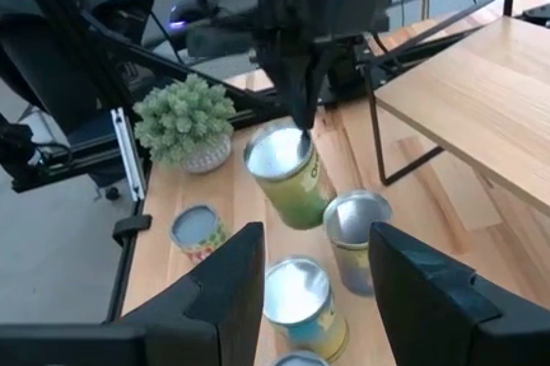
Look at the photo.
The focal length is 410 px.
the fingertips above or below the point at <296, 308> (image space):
above
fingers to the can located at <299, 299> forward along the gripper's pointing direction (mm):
200
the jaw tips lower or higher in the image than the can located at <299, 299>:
higher
